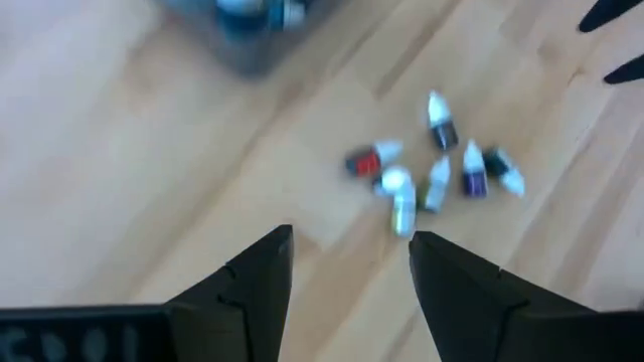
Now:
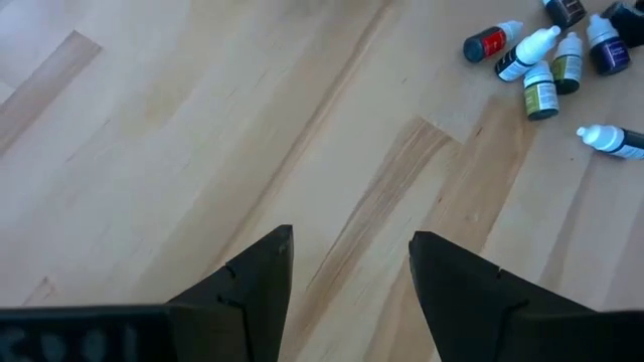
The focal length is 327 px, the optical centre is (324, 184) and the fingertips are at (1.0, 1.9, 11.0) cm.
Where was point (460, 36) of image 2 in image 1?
[342, 148]
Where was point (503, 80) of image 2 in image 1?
[376, 195]
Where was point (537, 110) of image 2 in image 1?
[396, 229]
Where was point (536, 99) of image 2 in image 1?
[396, 221]
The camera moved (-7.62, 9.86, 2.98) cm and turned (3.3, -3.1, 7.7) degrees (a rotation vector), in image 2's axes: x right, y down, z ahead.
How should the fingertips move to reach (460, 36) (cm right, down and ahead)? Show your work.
Same point in image 1: (342, 148)
Lens distortion: small
With the camera's turn undone = (342, 148) rotated by (-3.3, 3.1, -7.7) degrees = (356, 164)
Shift in y = 164 - 36 = 128 px
Pixels from centre = 164 - 184 = -20 px
Depth = (focal length * move down - pixels from centre * move ahead) / shift = (327 * 9.86 - (-20) * 2.98) / 128 = (3224.22 - (-59.6)) / 128 = 3283.82 / 128 = 25.7 cm
Right of the camera = (x - centre x) * depth / focal length = (460 - 324) * 25.7 / 327 = 10.7 cm
Down from the camera = (y - centre y) * depth / focal length = (36 - 184) * 25.7 / 327 = -11.6 cm
From the fingertips = (right, down, depth) - fingertips = (10.7, -11.6, 25.7) - (1.0, 1.9, 11.0) = (9.7, -13.5, 14.7) cm
Is that point where the fingertips would close? no
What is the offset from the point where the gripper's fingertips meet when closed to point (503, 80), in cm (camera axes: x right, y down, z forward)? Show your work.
Same point in image 1: (376, 195)
Lens distortion: small
With the camera's turn undone = (376, 195) rotated by (-3.3, 3.1, -7.7) degrees = (397, 206)
Shift in y = 206 - 80 = 126 px
Pixels from centre = 206 - 184 = 22 px
Depth = (focal length * move down - pixels from centre * move ahead) / shift = (327 * 9.86 - 22 * 2.98) / 126 = (3224.22 - 65.56) / 126 = 3158.66 / 126 = 25.1 cm
Right of the camera = (x - centre x) * depth / focal length = (503 - 324) * 25.1 / 327 = 13.7 cm
Down from the camera = (y - centre y) * depth / focal length = (80 - 184) * 25.1 / 327 = -8.0 cm
From the fingertips = (right, down, depth) - fingertips = (13.7, -8.0, 25.1) - (1.0, 1.9, 11.0) = (12.7, -9.9, 14.1) cm
Is that point where the fingertips would close? no
